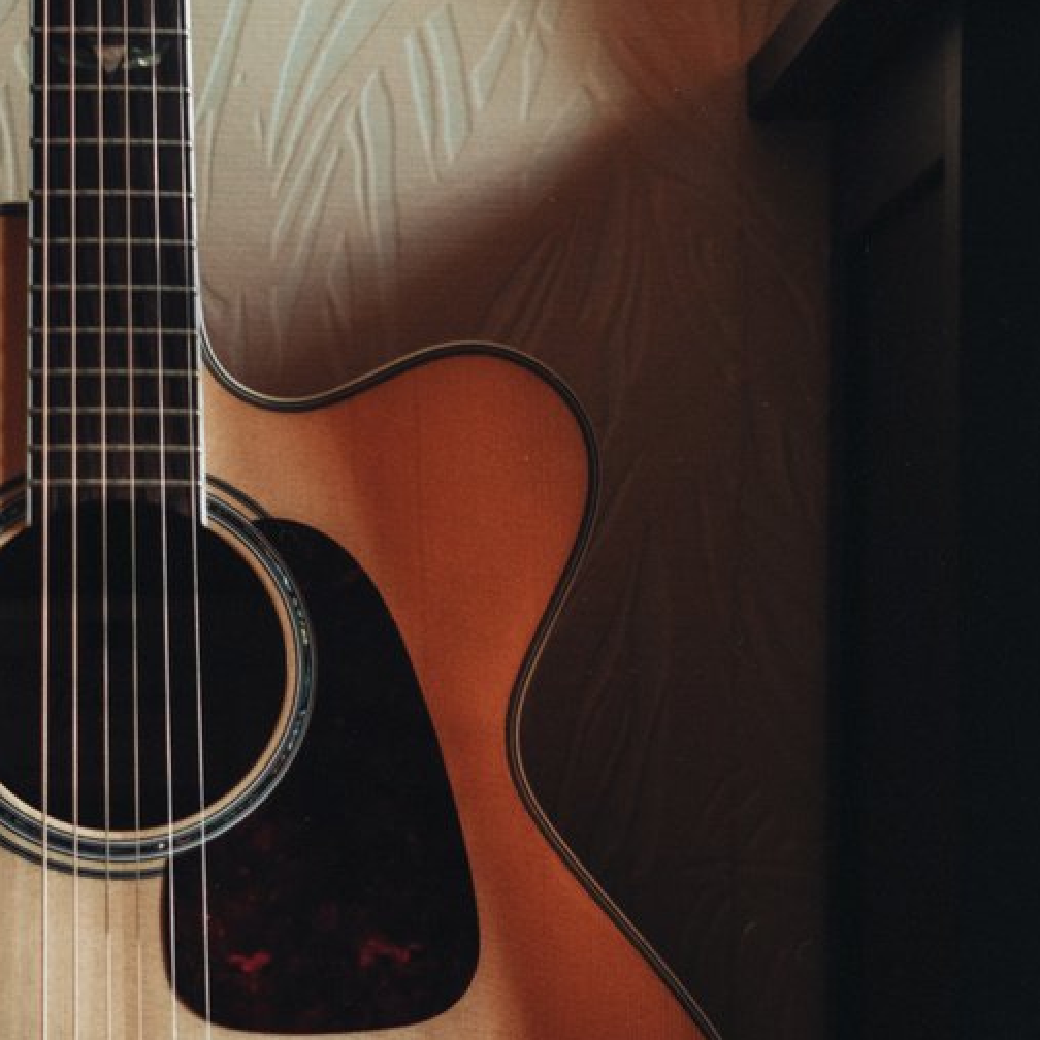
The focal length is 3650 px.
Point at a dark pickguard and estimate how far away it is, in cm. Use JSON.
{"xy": [335, 845], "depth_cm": 115.3}
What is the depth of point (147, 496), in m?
1.15
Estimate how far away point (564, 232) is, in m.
1.35
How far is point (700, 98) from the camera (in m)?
1.36
